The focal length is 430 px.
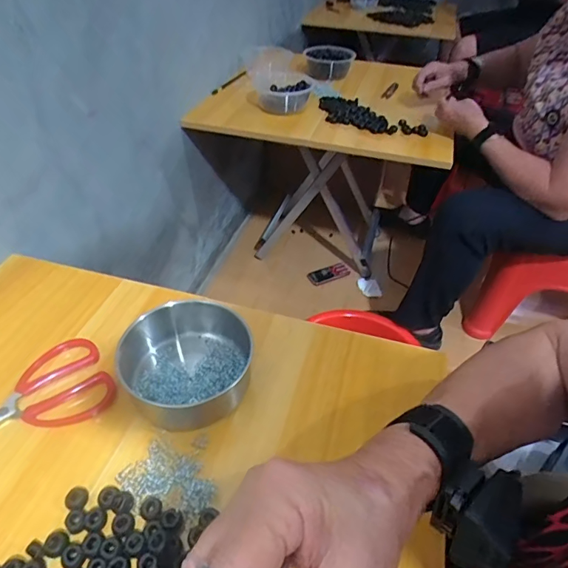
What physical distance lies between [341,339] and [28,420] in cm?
33.7

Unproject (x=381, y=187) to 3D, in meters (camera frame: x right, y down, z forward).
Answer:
(0.385, -0.382, 1.704)

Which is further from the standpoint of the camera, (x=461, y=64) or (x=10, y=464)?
(x=461, y=64)

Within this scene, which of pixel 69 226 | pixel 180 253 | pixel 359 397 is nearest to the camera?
pixel 359 397

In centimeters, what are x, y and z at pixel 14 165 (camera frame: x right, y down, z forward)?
(-36.2, -15.9, 57.8)

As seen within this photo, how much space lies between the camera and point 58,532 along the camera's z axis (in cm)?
34.3

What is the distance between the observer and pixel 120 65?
0.74 meters

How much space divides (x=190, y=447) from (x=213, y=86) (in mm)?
943

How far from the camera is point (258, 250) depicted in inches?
56.89

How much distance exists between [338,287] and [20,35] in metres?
0.98

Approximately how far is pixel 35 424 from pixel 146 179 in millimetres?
603

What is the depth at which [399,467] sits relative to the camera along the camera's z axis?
9.58 inches

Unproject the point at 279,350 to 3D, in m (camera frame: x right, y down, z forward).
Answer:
(-0.005, 0.076, 0.490)

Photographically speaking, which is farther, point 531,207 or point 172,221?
point 172,221

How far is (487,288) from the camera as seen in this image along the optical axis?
112.1cm

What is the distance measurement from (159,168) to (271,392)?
2.165 feet

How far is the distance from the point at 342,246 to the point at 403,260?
0.729 ft

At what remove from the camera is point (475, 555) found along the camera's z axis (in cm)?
23.8

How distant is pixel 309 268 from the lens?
1550 millimetres

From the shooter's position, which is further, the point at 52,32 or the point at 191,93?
the point at 191,93

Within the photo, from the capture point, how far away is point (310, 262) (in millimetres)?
1546

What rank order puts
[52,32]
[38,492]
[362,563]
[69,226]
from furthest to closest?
[69,226] → [52,32] → [38,492] → [362,563]

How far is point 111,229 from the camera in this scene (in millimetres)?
825
